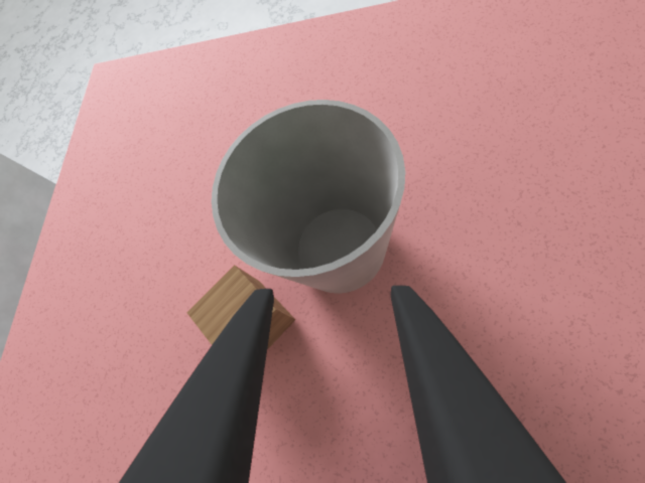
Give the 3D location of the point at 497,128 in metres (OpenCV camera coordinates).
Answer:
(0.124, -0.081, 0.250)

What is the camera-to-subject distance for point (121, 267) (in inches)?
11.01

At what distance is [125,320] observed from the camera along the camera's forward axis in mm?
262

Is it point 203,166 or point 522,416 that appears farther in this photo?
point 203,166

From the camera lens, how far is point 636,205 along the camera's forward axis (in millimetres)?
212

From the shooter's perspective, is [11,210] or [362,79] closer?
[362,79]

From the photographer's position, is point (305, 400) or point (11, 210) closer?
point (305, 400)

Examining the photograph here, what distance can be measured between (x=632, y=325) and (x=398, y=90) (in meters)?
0.22

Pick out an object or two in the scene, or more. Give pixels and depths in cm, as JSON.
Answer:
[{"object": "block", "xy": [228, 303], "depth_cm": 20.5}, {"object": "cup", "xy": [311, 194], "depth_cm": 23.2}]

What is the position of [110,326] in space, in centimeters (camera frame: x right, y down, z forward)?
(-15.9, 6.4, 26.3)

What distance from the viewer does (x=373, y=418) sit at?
0.666 ft

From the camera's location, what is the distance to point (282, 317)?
213 millimetres

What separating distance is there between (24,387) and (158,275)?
0.13m

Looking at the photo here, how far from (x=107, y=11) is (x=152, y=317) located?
234.6 cm

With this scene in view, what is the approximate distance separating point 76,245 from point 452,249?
11.87 inches

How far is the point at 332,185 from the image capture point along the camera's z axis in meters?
0.23

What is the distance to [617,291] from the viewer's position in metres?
0.20

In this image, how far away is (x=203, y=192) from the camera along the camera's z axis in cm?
28.8
